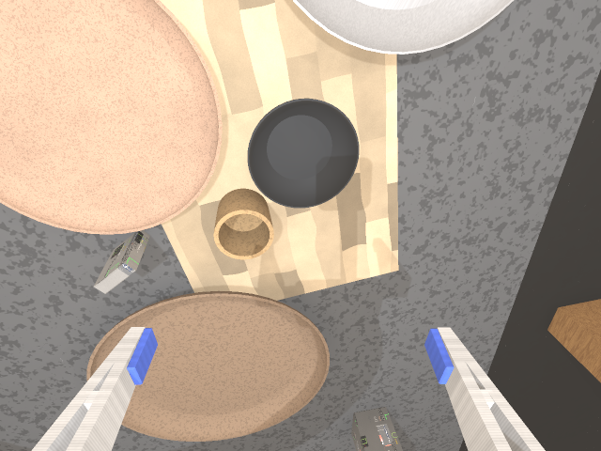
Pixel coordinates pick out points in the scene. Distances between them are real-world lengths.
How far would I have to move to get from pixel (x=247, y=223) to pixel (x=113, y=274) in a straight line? 112mm
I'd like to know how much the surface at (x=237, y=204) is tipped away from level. 89 degrees
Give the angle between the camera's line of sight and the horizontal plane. 57 degrees
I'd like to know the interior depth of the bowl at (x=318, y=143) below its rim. 21mm
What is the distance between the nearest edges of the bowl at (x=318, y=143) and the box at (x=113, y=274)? 109mm
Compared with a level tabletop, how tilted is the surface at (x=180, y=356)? 0 degrees
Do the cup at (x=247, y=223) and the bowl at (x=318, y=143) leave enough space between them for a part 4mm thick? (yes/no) yes
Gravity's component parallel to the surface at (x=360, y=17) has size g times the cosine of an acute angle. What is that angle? 59 degrees
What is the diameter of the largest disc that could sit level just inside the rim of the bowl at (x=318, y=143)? 83mm
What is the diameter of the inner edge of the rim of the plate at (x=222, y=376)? 253mm
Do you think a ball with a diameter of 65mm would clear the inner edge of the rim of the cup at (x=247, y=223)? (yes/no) no
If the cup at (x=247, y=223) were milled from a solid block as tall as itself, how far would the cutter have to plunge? 36mm
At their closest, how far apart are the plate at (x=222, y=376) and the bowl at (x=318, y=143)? 101mm
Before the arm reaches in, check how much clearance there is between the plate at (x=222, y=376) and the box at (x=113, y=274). 44mm
